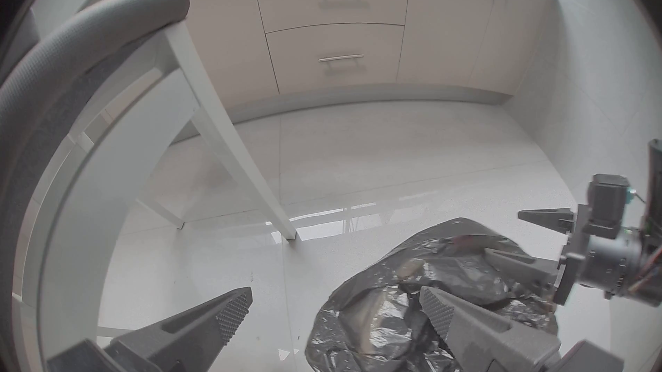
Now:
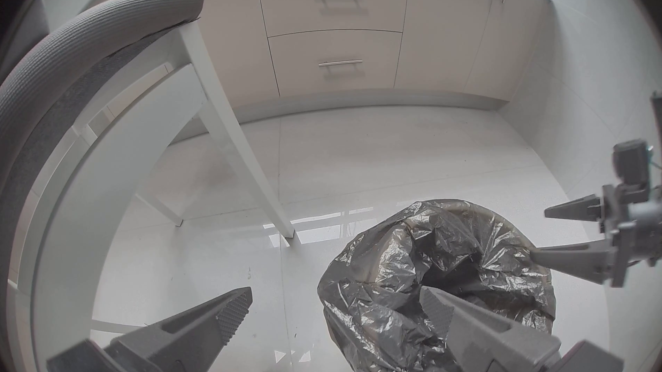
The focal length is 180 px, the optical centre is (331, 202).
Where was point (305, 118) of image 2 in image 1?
[306, 115]
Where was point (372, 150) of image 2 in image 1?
[374, 147]
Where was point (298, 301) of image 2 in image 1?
[301, 302]
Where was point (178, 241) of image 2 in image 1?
[180, 243]
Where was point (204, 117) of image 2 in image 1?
[196, 123]
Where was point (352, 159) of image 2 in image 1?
[354, 157]
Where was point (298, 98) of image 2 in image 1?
[297, 94]
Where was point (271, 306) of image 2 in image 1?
[274, 308]
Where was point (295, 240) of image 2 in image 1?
[297, 240]
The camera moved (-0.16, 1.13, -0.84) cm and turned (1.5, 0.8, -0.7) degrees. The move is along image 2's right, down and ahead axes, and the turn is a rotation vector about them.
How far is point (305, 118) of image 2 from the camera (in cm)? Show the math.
In image 1: (306, 115)
Lens distortion: small
Without the rotation = (306, 115) rotated by (-1.5, -0.8, 0.7) degrees = (305, 120)
Shift in y = 120 − 118 = 2 px, too small to triangulate
Depth ≈ 71.6 cm
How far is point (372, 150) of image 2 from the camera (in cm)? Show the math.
In image 1: (374, 147)
Lens distortion: small
Without the rotation = (374, 147) rotated by (-1.5, -0.8, 0.7) degrees = (372, 153)
Shift in y = 153 − 150 = 3 px, too small to triangulate
Depth ≈ 59.2 cm
